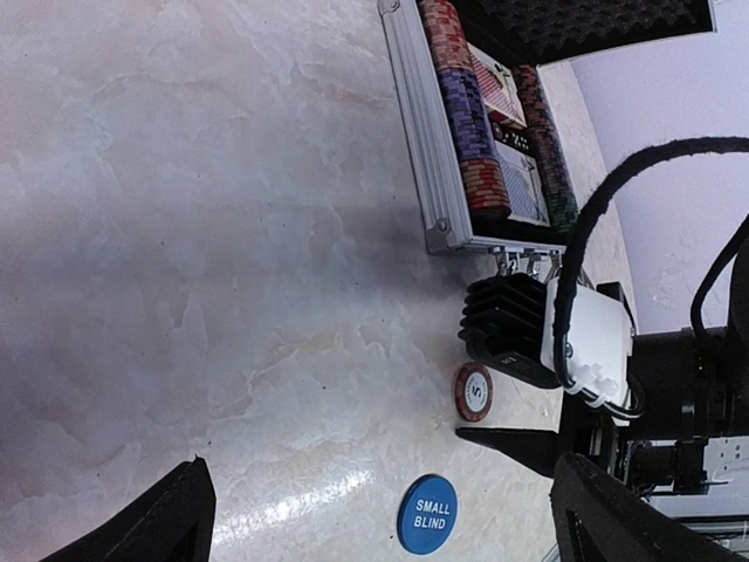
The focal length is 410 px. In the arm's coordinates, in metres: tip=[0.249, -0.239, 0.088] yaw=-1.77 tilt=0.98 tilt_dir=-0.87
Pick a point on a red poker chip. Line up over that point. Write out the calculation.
Red poker chip: at (474, 389)
Where the gripper would land: (243, 448)
Gap right in the image ~ 0.157 m
Gap up in the image ~ 0.021 m
Image right, in the arm's axes = (cos(yaw), sin(yaw)) = (cos(-1.77), sin(-1.77)) = (-0.198, -0.980)
Image up, in the arm's axes = (-sin(yaw), cos(yaw)) = (0.980, -0.198)
Move = gap right * image right + gap up * image up = 0.157 * (-0.198, -0.980) + 0.021 * (0.980, -0.198) = (-0.011, -0.158) m
New position = tip + move = (0.249, -0.239) + (-0.011, -0.158) = (0.238, -0.397) m
Distance to move = sqrt((-0.011)**2 + (-0.158)**2) = 0.158 m
Lined up before the move (within 0.02 m)? 0.158 >= 0.02, so no
